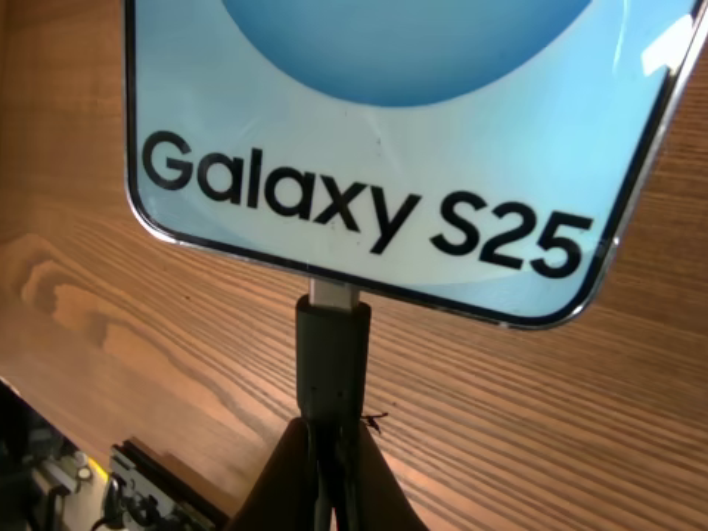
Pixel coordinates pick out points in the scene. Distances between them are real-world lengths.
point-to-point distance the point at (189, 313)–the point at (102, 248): 17 cm
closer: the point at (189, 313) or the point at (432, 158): The point at (432, 158)
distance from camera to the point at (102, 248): 53 cm
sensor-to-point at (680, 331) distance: 25 cm
